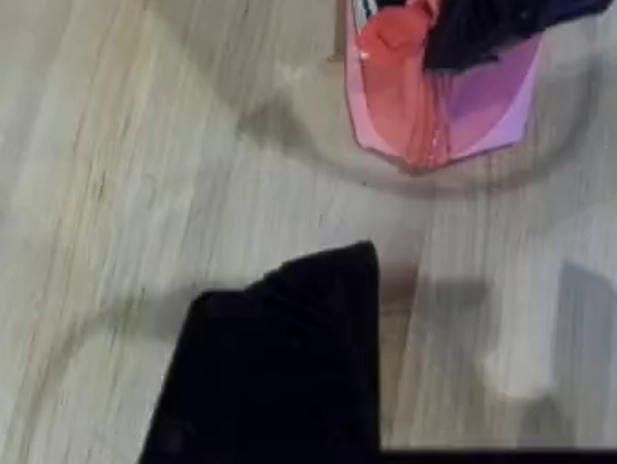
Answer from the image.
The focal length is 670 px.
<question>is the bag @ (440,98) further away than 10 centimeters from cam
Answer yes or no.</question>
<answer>Yes.</answer>
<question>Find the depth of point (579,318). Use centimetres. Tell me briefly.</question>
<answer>The estimated depth of point (579,318) from the camera is 28.9 centimeters.</answer>
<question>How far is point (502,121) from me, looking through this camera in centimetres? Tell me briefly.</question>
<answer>Along the camera's viewing axis, point (502,121) is 28.0 centimeters out.</answer>
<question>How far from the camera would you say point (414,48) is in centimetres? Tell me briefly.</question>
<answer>Point (414,48) lies at roughly 23.1 centimeters from the camera.</answer>
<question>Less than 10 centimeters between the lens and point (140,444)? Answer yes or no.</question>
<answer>No.</answer>
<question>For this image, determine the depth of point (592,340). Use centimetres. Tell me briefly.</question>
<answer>From where the picture was taken, point (592,340) is about 28.8 centimeters away.</answer>
